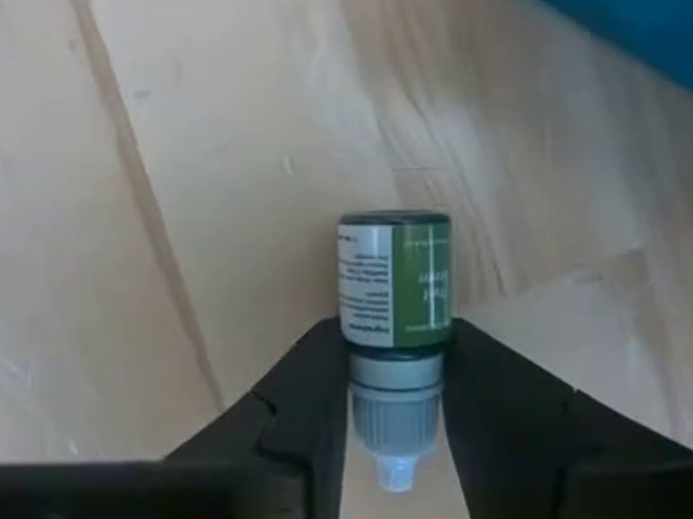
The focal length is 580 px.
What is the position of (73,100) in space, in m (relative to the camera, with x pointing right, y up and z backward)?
(-0.050, 0.029, -0.103)

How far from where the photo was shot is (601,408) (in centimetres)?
7.1

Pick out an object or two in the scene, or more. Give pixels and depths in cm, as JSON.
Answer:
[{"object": "small green-labelled food coloring bottle", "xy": [392, 302], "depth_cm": 9.6}]

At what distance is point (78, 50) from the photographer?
0.102 metres

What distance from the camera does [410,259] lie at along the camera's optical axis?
0.095m

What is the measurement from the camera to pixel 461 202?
0.109 meters

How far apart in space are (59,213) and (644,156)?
111mm

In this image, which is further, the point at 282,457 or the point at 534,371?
the point at 534,371

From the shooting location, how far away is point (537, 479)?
2.56 inches

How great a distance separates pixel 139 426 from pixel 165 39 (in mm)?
72

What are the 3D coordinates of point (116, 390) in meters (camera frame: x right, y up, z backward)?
(-0.043, -0.024, -0.107)

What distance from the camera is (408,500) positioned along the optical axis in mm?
113

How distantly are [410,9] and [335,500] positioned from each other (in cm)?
8.6

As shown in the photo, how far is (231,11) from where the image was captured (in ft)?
0.340

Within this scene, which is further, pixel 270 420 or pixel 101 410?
pixel 101 410

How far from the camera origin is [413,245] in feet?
0.311

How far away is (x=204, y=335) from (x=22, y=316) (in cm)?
3.4

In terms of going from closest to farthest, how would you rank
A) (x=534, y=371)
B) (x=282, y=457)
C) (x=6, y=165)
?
1. (x=282, y=457)
2. (x=534, y=371)
3. (x=6, y=165)
